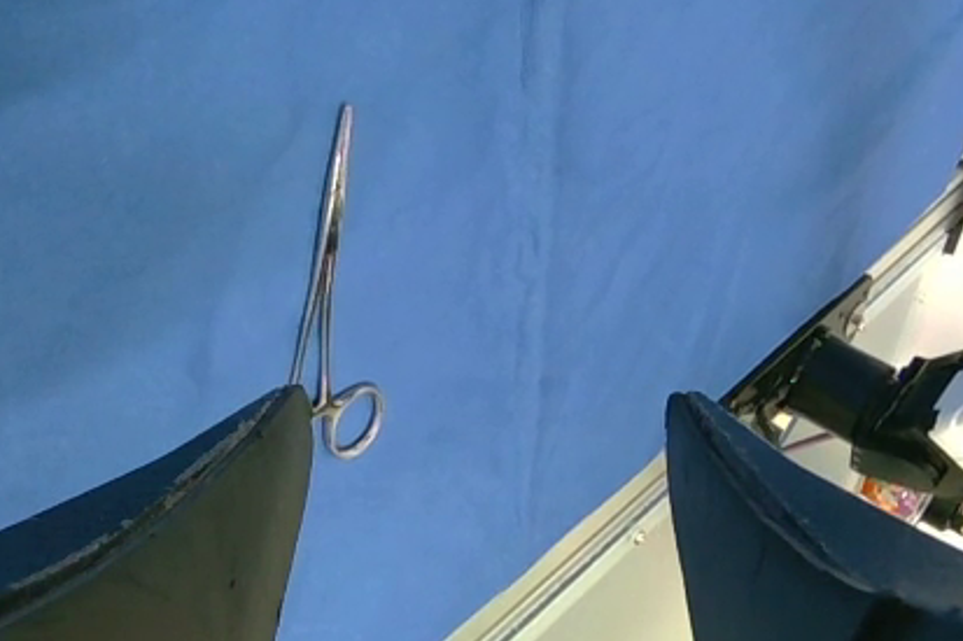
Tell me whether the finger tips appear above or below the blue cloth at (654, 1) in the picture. Below.
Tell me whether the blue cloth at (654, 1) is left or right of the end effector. Right.
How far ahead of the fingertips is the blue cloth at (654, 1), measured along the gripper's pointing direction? 20.9 cm.
